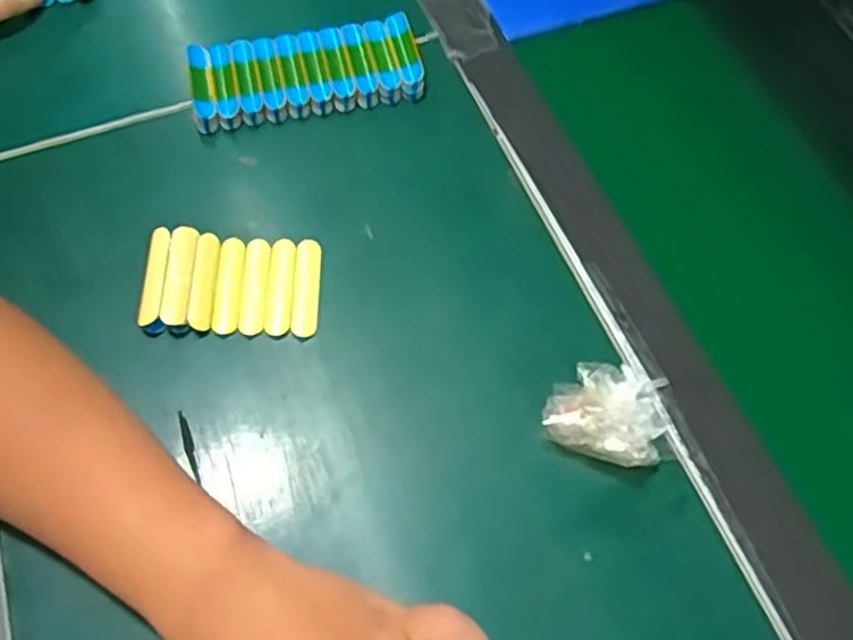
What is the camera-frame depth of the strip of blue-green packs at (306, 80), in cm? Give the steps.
Edges: (190, 89), (421, 53)
Physical size across the view ≈ 15.9 cm
Apparent size = √((421 − 190)² + (89 − 53)²) = 234 px
Focal length ≈ 750 px
Depth = focal length × physical size / apparent size = 750 × 15.9 / 234 = 51.0 cm
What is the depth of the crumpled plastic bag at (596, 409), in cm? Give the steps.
Edges: (541, 422), (667, 422)
Physical size across the view ≈ 6.6 cm
Apparent size = 667 − 541 = 126 px
Depth = focal length × physical size / apparent size = 750 × 6.6 / 126 = 39.3 cm
